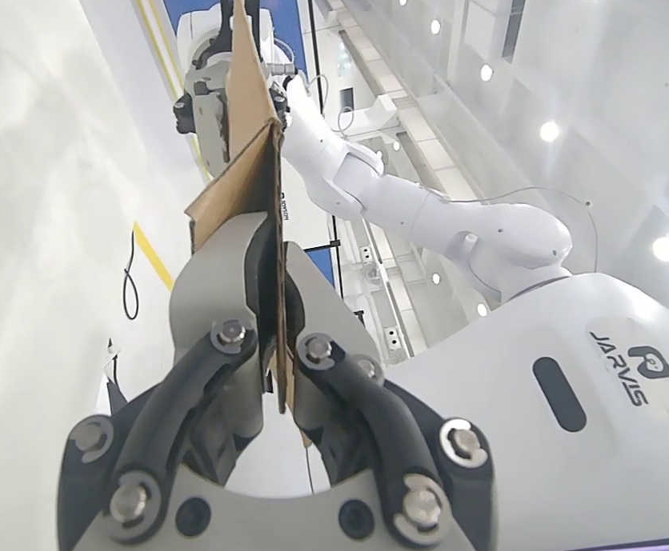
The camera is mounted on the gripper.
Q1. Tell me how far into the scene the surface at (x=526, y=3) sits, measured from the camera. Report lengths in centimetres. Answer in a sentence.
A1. In this image, the depth of the surface at (x=526, y=3) is roughly 410 cm.

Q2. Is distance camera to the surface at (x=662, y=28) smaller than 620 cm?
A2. yep

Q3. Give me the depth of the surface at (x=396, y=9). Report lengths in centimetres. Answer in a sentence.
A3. The estimated depth of the surface at (x=396, y=9) from the camera is 577 cm.

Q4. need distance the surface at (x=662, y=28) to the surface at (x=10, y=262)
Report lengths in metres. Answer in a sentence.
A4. In the real scene, the surface at (x=662, y=28) and the surface at (x=10, y=262) are separated by 4.44 m, point to point.

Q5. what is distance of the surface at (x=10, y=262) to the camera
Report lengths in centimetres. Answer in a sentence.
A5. From the viewpoint of this photo, the surface at (x=10, y=262) is 27 cm away.

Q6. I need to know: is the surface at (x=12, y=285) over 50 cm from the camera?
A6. nope

